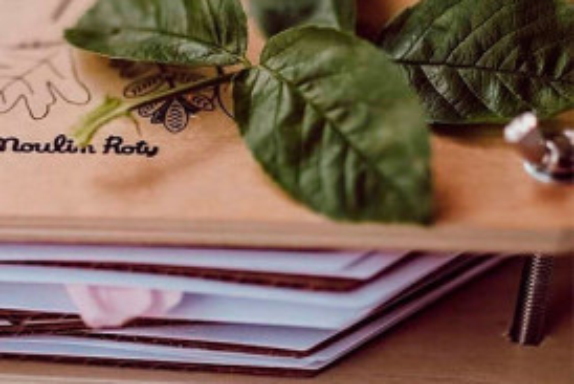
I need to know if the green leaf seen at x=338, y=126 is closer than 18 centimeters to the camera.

no

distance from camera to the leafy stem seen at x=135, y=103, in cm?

37.6 centimeters

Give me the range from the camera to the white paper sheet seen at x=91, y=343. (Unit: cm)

37.1 centimeters

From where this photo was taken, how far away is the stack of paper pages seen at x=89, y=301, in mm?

362 millimeters

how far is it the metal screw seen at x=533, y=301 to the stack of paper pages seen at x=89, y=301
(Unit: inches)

3.3 inches

